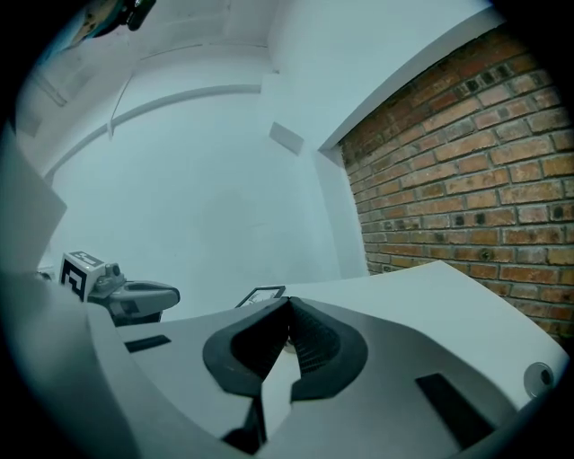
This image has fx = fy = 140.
Input: In three-dimensional space, how far apart are the surface at column 352, row 187 and the surface at column 347, row 171 in m?
Output: Approx. 0.107 m
Input: quick q: the surface at column 226, row 294 under 1 m from the cam?
Output: Yes
Input: Is the surface at column 409, row 180 less than 0.28 m from the camera?
Output: No
Input: Order the surface at column 338, row 122 and the surface at column 195, row 119 by distance to the camera: which is closest?
Output: The surface at column 338, row 122
Input: Where along the depth axis is the surface at column 352, row 187, counting from the camera in m?
Output: Approx. 0.737 m
Input: So how far is the surface at column 226, row 294 from the surface at column 174, row 154 in m?
Output: Approx. 0.883 m
